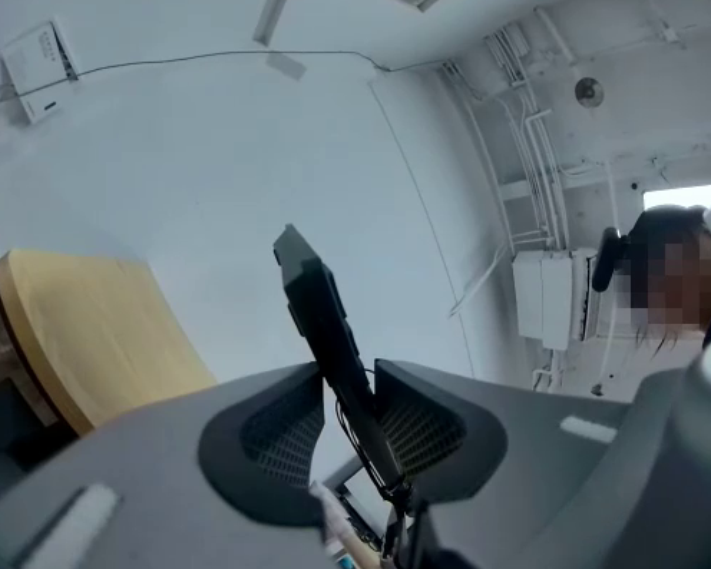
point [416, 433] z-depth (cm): 8
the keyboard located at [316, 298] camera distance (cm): 8
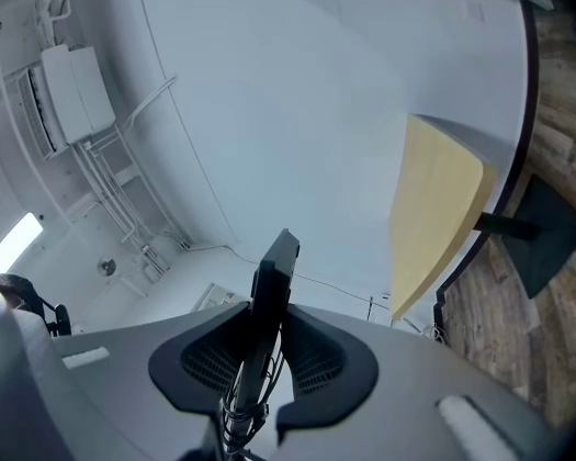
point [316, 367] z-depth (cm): 7
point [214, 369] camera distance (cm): 7
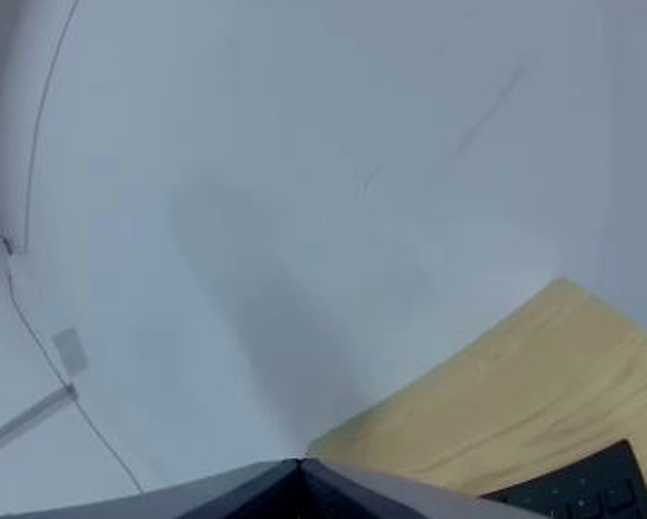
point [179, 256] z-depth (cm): 55
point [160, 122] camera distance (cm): 52
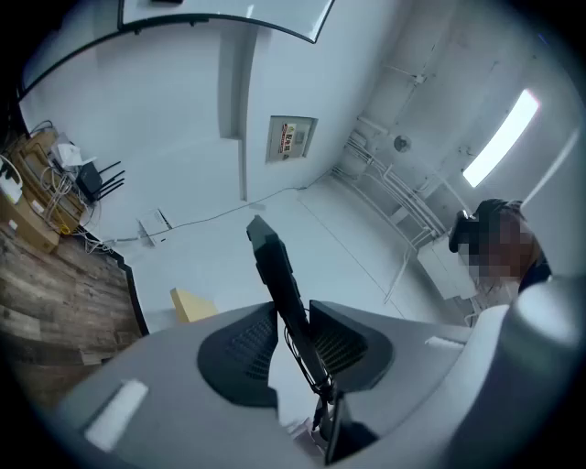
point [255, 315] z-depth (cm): 8
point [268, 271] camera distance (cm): 8
